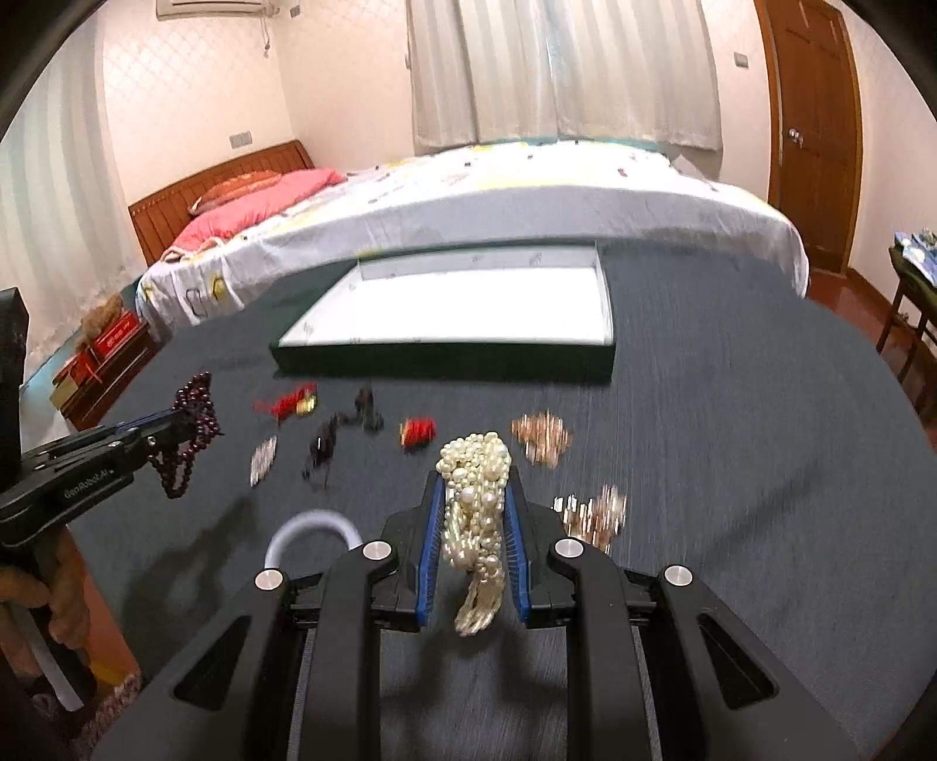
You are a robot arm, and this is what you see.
What would you say the width of the gold brooch @ (544, 439) is? Reply in plain English.
I'd put it at 29 mm.
Depth to the pink pillow @ (212, 228), please. Reply in plain English.
Maybe 993 mm.
What's the depth to the gold brooch @ (544, 439)? Reply in plain English.
Approximately 223 mm.
